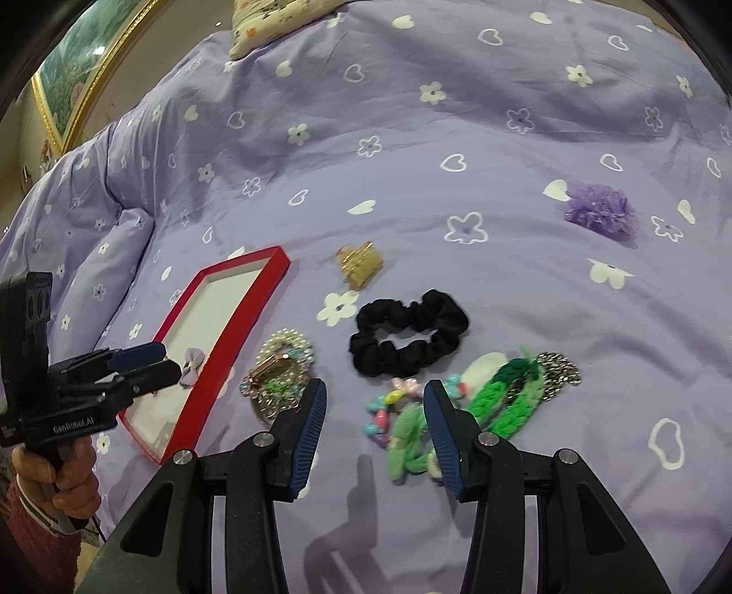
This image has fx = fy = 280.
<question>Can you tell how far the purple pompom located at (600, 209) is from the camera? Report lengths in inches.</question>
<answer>7.2 in</answer>
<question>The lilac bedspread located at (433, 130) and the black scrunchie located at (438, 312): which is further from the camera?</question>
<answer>the lilac bedspread</answer>
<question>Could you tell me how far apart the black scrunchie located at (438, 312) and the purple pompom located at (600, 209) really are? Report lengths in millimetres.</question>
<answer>193 mm</answer>
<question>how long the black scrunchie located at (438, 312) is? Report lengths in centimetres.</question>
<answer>8.6 cm</answer>
